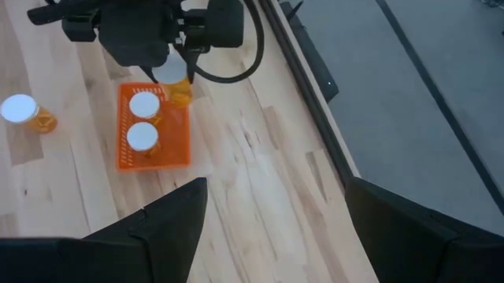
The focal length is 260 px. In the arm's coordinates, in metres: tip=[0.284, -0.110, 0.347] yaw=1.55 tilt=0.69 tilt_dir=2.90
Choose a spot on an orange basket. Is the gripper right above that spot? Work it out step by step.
Orange basket: pixel (172, 157)
Spot straight below the gripper: (222, 214)
Offset right in the picture ≈ -0.095 m
Offset up in the picture ≈ 0.097 m
Picture right, in the arm's axes = (cos(yaw), sin(yaw)) = (cos(1.55), sin(1.55)) = (0.021, 1.000)
Picture up, in the arm's axes = (-sin(yaw), cos(yaw)) = (-1.000, 0.021)
Move = offset right · picture right + offset up · picture up = -0.095 · (0.021, 1.000) + 0.097 · (-1.000, 0.021) = (-0.099, -0.093) m
Goal = tip + move = (0.284, -0.110) + (-0.099, -0.093) = (0.185, -0.203) m
Length of the move = √((-0.099)² + (-0.093)²) = 0.136 m
Lined up (within 0.02 m)? 0.136 ≥ 0.02, so no
